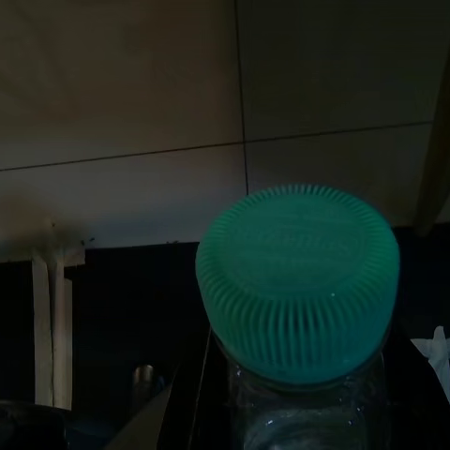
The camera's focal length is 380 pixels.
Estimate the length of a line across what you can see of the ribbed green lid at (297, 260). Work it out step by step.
Real size: about 3.9 cm
Endpoints: (284, 381), (306, 185)
Size in the image = sqrt((306 - 284)^2 + (381 - 185)^2) = 197 px
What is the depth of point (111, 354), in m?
0.63
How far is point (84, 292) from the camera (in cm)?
65.4
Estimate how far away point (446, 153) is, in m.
0.35
